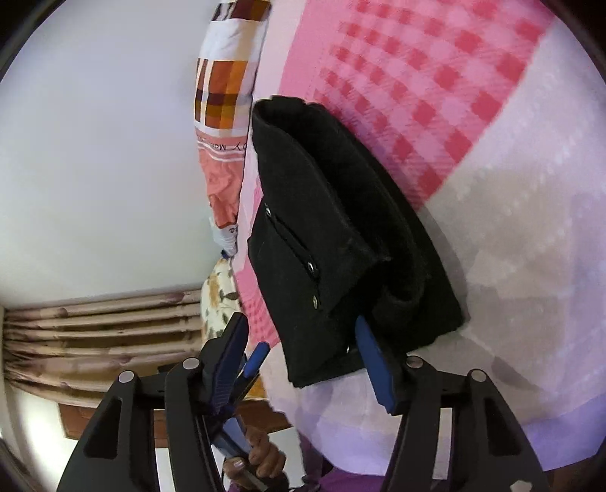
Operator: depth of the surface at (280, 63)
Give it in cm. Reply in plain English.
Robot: The estimated depth of the surface at (280, 63) from the camera is 27.0 centimeters.
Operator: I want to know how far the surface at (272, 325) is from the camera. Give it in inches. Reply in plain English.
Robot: From where the picture was taken, the surface at (272, 325) is about 18.2 inches away.
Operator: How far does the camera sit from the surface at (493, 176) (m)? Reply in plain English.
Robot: The range from the camera to the surface at (493, 176) is 0.068 meters.
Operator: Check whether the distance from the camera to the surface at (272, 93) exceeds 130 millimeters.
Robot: Yes
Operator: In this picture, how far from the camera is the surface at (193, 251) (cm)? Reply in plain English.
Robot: In this image, the depth of the surface at (193, 251) is roughly 107.2 centimeters.
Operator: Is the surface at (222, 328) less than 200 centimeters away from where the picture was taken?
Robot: Yes
